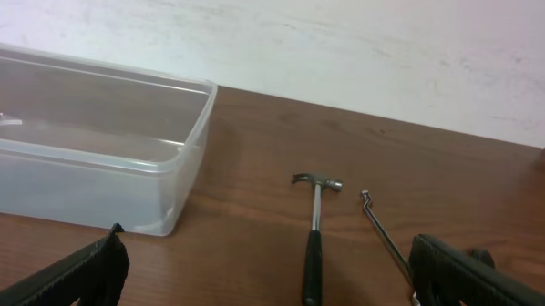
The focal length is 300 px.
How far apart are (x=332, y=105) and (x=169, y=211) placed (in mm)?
427

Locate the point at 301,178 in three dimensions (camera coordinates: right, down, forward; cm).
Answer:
(3.9, 3.4, 40.8)

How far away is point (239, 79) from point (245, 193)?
0.296m

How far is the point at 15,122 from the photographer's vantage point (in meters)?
0.398

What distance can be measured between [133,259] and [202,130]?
5.42 inches

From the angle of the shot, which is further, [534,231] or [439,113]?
[439,113]

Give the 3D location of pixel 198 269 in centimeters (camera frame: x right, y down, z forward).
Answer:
(-6.9, 10.8, 27.3)

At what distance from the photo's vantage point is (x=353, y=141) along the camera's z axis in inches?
20.55

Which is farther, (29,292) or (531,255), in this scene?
(531,255)

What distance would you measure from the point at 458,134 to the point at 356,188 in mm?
352

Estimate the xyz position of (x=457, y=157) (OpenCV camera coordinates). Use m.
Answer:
(0.334, 0.007, 0.540)

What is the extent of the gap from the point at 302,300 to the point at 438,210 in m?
0.247

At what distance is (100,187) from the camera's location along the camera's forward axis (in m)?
0.245

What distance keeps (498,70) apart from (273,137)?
0.438 m

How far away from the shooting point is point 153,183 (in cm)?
24.0

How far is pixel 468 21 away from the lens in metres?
0.507

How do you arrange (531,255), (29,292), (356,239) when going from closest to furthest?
1. (29,292)
2. (356,239)
3. (531,255)

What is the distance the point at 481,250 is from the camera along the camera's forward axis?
34.0cm

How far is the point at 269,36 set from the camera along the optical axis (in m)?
0.533

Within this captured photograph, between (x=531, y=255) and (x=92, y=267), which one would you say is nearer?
(x=92, y=267)

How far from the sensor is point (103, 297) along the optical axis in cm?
8.4

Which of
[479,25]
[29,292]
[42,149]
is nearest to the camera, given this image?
[29,292]

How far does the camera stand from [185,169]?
0.888 feet
